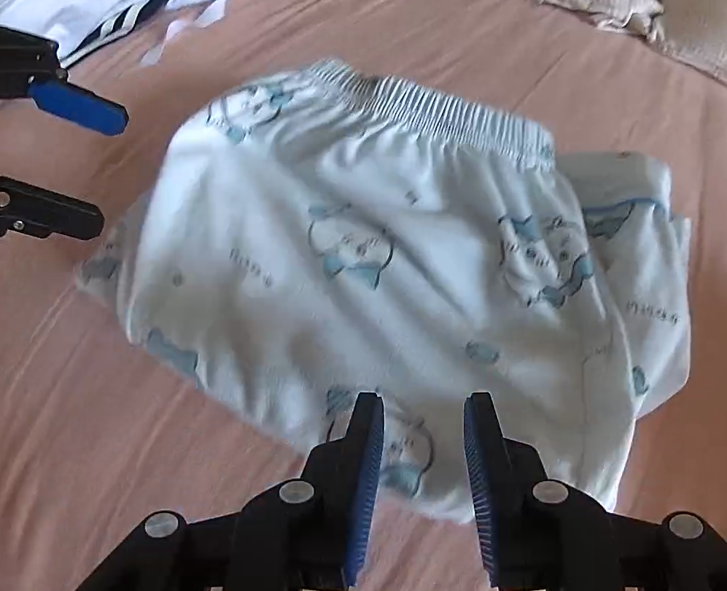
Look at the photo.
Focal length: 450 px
deeper of the surface at (706, 180) and the surface at (647, 295) ... The surface at (706, 180)
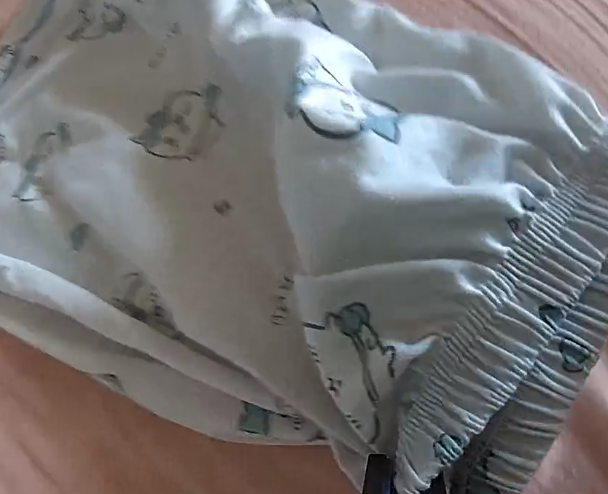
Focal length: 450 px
deeper of the surface at (540, 428) and the surface at (197, 283) ... The surface at (197, 283)
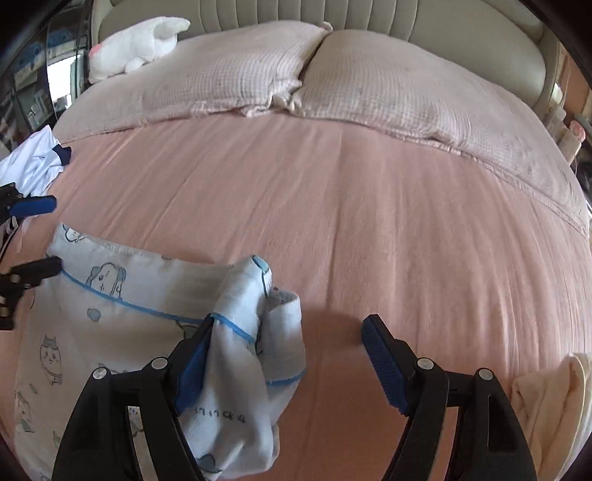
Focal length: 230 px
deeper of the surface at (432, 299) and the surface at (399, 239) ... The surface at (399, 239)
